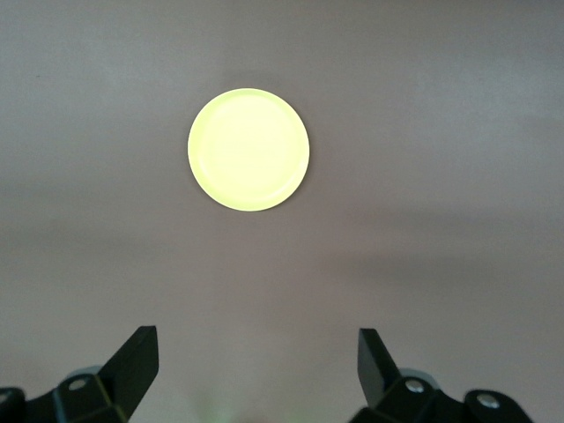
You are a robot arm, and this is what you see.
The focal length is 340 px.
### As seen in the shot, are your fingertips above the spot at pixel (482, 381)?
Yes

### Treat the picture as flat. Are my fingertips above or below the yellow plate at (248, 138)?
Below

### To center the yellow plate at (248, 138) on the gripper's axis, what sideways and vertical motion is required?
Left: 4.2 cm, then up: 13.1 cm

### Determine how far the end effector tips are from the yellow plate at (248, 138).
About 41.0 cm

